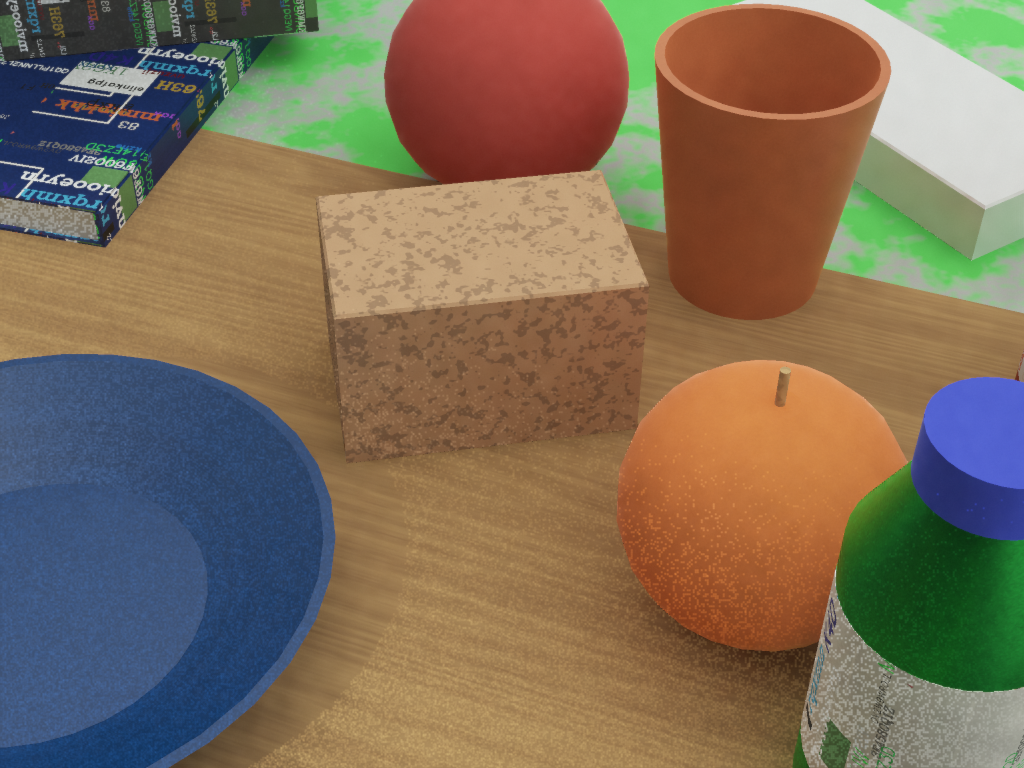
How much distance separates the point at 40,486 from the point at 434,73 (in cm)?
17.7

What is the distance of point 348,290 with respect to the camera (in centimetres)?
39.5

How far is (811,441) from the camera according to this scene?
0.337m

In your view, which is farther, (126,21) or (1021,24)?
(1021,24)

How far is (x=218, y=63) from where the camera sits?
564 mm

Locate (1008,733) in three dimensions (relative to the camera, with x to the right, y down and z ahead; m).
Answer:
(0.098, 0.069, 0.293)

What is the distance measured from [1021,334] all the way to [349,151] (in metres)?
0.244

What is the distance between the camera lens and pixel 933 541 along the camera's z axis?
27.5cm

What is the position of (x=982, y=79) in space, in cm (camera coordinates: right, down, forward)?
(17.3, -11.2, 54.8)

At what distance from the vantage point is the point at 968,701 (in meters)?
0.284

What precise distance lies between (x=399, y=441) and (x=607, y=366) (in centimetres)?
6.2

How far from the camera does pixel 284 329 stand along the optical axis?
18.39 inches

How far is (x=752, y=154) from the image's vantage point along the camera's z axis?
1.389ft

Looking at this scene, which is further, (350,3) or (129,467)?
(350,3)

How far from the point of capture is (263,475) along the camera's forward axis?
15.55 inches

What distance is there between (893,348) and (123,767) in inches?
10.40

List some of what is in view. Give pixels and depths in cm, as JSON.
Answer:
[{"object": "box", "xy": [481, 314], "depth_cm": 39.5}]

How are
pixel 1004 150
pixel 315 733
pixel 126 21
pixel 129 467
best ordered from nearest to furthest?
pixel 315 733 → pixel 129 467 → pixel 1004 150 → pixel 126 21
